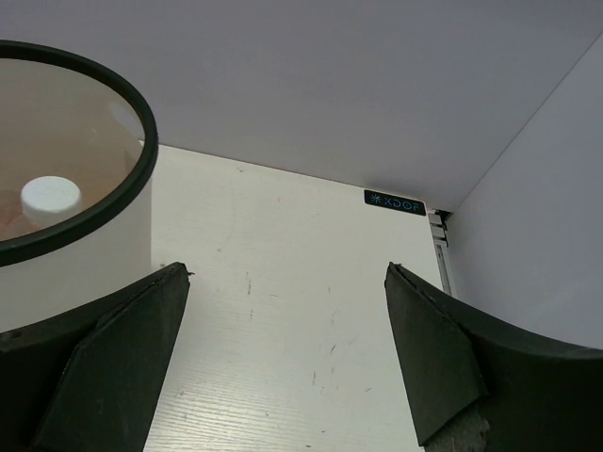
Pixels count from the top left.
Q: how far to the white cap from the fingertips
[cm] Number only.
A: 16
